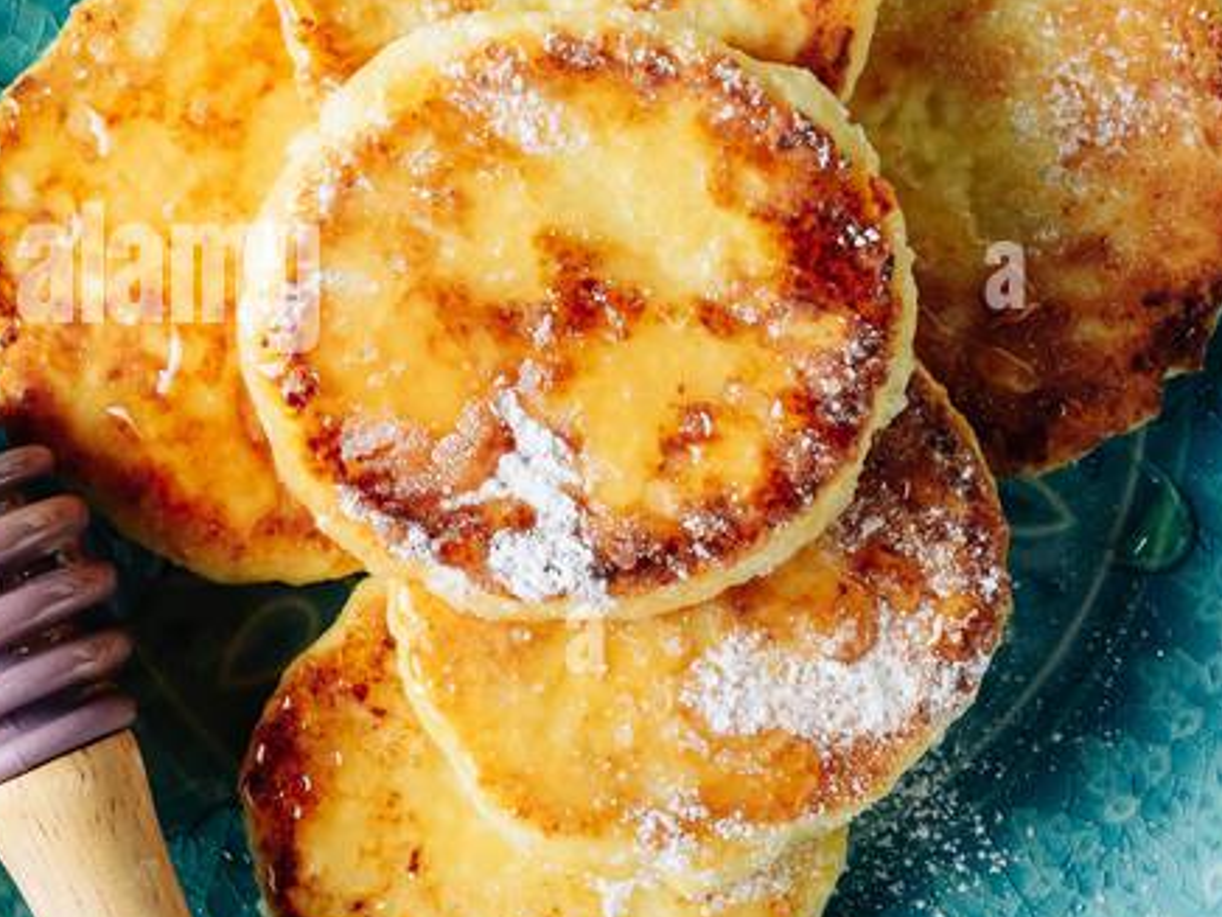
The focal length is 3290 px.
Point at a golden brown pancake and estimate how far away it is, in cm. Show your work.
Location: (578, 318)
Endpoints: (242, 332), (906, 295)
Size in the image = √((906 - 242)² + (332 - 295)²) = 665 px
True size ≈ 7.1 cm
Distance from the camera = focal length · true size / size in the image = 3290 · 7.1 / 665 = 35.1 cm
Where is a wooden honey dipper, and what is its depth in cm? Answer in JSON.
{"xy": [110, 915], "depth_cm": 35.4}
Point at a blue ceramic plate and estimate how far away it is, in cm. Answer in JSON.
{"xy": [1150, 570], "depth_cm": 38.4}
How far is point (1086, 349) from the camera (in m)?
0.37
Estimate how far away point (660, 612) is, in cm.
35.8
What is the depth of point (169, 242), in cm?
37.1
